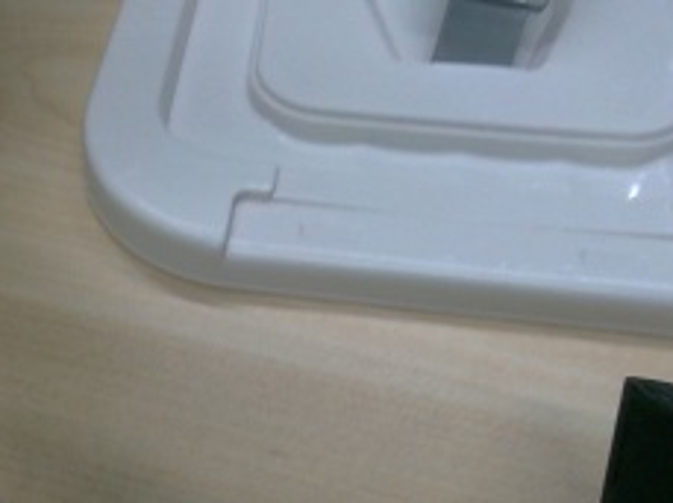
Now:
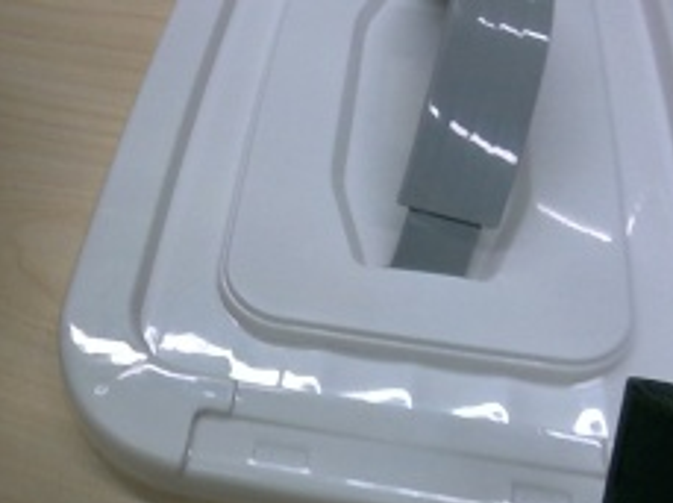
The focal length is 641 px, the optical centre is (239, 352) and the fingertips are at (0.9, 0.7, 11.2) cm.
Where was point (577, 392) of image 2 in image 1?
[641, 171]
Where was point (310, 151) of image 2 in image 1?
out of view
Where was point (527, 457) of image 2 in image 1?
[594, 227]
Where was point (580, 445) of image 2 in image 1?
[649, 214]
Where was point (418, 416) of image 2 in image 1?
[471, 197]
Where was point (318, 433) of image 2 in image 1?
[366, 219]
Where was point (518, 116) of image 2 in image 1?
out of view
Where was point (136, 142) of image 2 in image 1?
out of view
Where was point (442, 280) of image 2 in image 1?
[486, 72]
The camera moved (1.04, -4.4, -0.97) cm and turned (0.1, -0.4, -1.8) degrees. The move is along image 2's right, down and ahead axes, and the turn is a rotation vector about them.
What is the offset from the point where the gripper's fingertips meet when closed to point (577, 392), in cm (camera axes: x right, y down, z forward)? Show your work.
Same point in image 1: (641, 171)
Lens distortion: small
With the camera's turn undone = (641, 171) rotated by (-0.1, 0.4, 1.8) degrees = (653, 184)
Parallax in y = 184 - 392 = -208 px
Pixels from centre = 184 - 352 = -168 px
Depth = (focal length * move down - pixels from centre * move ahead) / parallax = (641 * (-4.4) - (-168) * (-0.97)) / (-208) = (-2820.4 - 162.96) / (-208) = -2983.36 / (-208) = 14.3 cm
Right of the camera = (x - centre x) * depth / focal length = (577 - 239) * 14.3 / 641 = 7.5 cm
Down from the camera = (y - centre y) * depth / focal length = (392 - 352) * 14.3 / 641 = 0.9 cm
From the fingertips = (right, down, depth) - fingertips = (7.5, 0.9, 14.3) - (0.9, 0.7, 11.2) = (6.6, 0.2, 3.1) cm
Between the fingers? no
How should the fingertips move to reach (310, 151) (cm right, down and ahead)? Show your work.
Same point in image 1: out of view, so can't triangulate
Estimated depth ~ 17.9 cm
Right of the camera = (x - centre x) * depth / focal length = (310 - 239) * 17.9 / 641 = 2.0 cm
Down from the camera = (y - centre y) * depth / focal length = (151 - 352) * 17.9 / 641 = -5.6 cm
From the fingertips = (right, down, depth) - fingertips = (2.0, -5.6, 17.9) - (0.9, 0.7, 11.2) = (1.1, -6.3, 6.7) cm
Between the fingers? no
